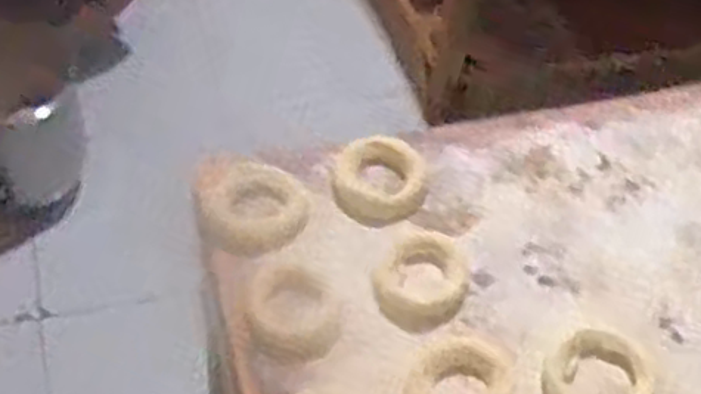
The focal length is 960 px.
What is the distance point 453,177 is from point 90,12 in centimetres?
149.9

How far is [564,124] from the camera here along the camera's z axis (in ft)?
2.26

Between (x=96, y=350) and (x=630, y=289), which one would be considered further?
(x=96, y=350)

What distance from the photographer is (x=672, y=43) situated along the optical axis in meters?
2.12

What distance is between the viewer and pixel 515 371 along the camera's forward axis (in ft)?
1.83

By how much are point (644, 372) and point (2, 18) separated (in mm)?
1589

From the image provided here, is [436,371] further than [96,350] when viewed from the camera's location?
No

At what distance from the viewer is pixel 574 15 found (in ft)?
6.80

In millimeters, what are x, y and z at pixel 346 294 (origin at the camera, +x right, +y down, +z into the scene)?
(-3, 60, 584)

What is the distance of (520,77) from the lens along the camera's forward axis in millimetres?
2089

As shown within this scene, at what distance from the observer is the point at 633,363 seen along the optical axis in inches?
22.07

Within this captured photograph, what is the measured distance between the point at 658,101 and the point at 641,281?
0.559 feet

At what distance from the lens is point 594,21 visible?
209.3 centimetres

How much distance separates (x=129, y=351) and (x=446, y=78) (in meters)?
0.87

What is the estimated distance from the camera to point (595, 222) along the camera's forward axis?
2.081 ft

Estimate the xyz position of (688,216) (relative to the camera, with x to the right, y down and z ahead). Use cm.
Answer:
(22.3, 1.3, 64.5)

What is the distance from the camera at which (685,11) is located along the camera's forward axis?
2085mm

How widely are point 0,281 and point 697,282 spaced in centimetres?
143.3

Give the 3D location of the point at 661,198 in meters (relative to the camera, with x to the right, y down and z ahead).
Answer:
(0.208, 0.001, 0.653)

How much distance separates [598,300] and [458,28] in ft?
4.63
